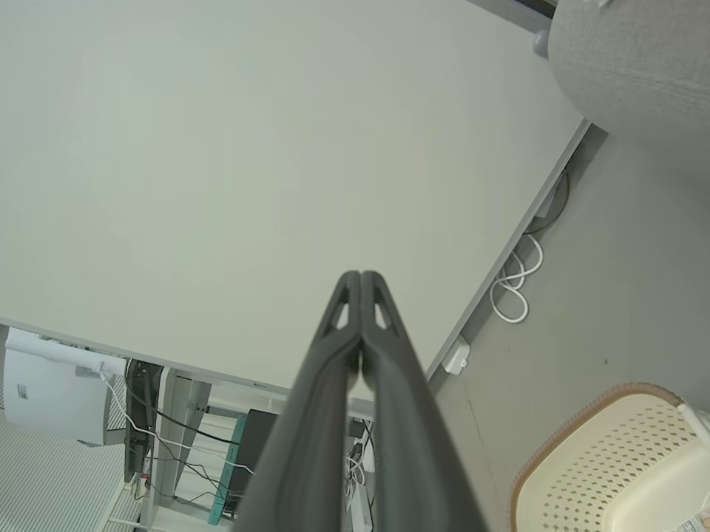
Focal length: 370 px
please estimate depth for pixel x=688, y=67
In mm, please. About 196 millimetres
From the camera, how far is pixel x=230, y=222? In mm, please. About 743 millimetres
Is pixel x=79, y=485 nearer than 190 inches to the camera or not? Yes
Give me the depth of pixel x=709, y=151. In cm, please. About 21.2 centimetres
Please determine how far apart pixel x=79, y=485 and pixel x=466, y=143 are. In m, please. About 2.682 metres
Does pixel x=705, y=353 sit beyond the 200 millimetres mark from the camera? Yes
